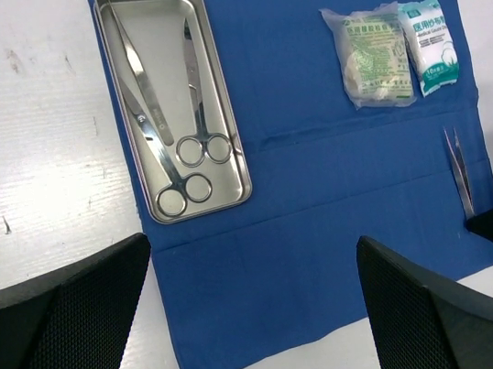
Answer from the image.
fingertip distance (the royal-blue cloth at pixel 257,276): 20.2 centimetres
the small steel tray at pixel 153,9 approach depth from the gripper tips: 25.7 centimetres
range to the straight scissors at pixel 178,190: 32.3 centimetres
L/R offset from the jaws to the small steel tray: left by 9.9 centimetres
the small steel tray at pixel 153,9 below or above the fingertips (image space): above
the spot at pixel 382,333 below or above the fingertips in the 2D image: below
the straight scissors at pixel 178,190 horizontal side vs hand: left
